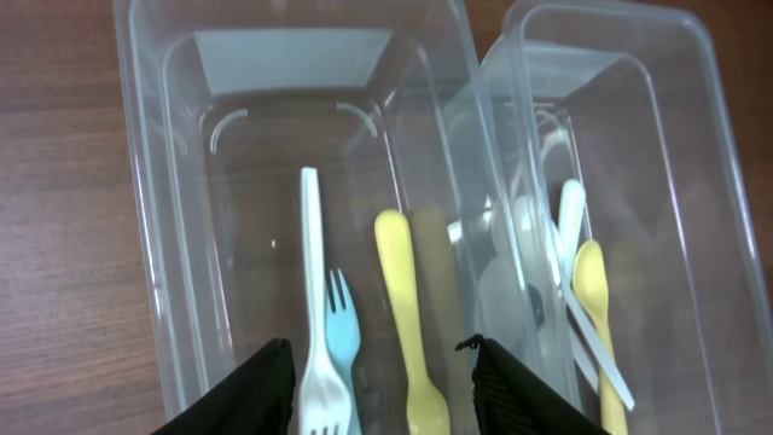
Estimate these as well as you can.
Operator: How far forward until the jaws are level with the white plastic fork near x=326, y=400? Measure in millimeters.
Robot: The white plastic fork near x=326, y=400: 76 millimeters.
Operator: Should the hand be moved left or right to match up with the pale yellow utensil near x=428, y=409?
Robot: For the pale yellow utensil near x=428, y=409, it's right.
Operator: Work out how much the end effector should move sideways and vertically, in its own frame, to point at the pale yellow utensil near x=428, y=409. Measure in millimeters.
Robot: Aligning the claw with the pale yellow utensil near x=428, y=409 in gripper coordinates takes 25 millimeters right and 130 millimeters down.
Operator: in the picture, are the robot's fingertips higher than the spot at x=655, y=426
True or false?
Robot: True.
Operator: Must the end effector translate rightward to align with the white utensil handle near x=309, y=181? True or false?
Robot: False
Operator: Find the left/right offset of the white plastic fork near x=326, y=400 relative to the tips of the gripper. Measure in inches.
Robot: Roughly 1.3 inches left for the white plastic fork near x=326, y=400.
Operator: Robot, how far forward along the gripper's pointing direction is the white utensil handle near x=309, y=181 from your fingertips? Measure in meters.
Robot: That'd be 0.146 meters.
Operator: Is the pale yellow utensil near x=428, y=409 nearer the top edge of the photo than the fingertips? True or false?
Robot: False.
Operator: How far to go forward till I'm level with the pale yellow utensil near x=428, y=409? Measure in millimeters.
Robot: Approx. 87 millimeters.
